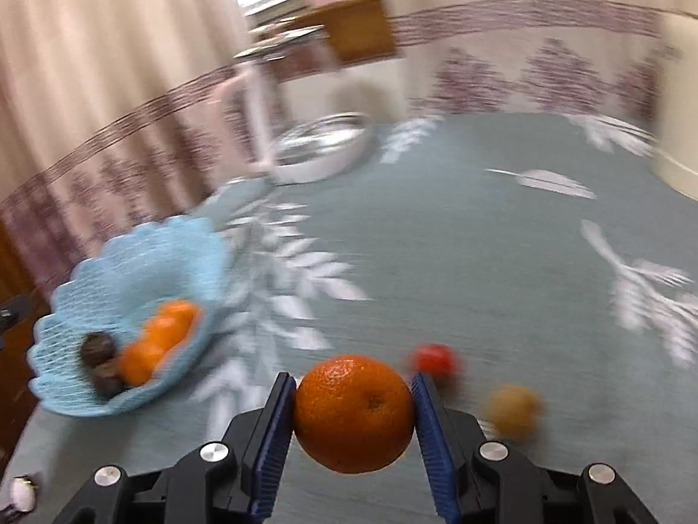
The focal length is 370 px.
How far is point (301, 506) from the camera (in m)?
0.164
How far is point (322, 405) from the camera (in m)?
0.102
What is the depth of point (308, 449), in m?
0.106
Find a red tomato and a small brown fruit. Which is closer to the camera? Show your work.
Red tomato: pixel (435, 360), depth: about 18.8 cm
Small brown fruit: pixel (514, 406), depth: about 15.3 cm
Comparison: 15.3 < 18.8
Closer to the camera: small brown fruit
